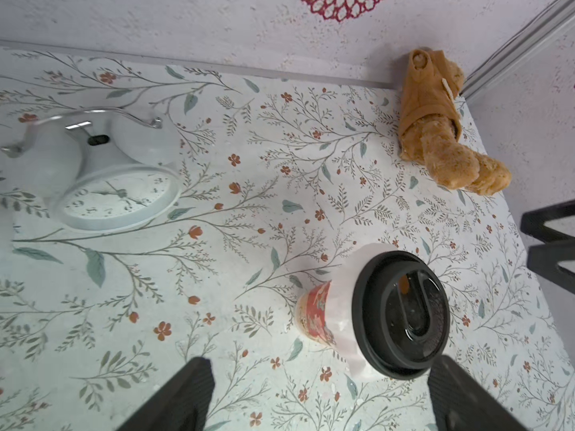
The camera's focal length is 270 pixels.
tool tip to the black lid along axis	8 cm
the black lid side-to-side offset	right 5 cm
